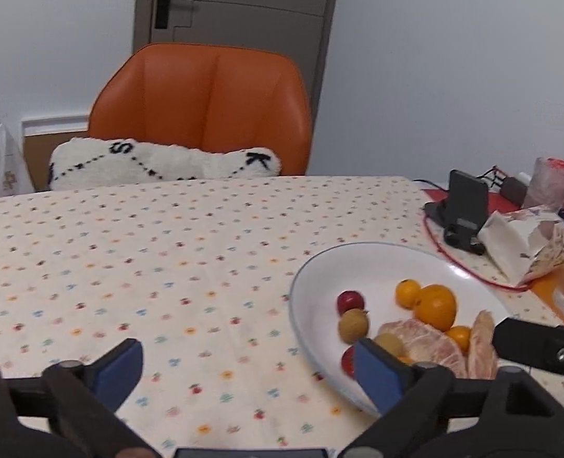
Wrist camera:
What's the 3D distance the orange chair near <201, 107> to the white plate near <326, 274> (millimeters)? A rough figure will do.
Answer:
613 millimeters
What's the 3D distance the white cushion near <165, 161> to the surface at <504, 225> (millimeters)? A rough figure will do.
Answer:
603 millimeters
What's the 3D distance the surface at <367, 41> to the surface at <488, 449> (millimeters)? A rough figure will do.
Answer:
1659 millimeters
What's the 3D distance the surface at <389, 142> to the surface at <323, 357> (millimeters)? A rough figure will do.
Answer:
1289 millimeters
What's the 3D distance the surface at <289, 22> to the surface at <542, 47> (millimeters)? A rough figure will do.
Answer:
1159 millimeters
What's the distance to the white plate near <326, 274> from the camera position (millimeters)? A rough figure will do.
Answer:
335 millimeters
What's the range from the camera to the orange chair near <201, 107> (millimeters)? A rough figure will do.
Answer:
819 millimeters
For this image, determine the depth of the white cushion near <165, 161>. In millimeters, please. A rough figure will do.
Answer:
731 millimeters
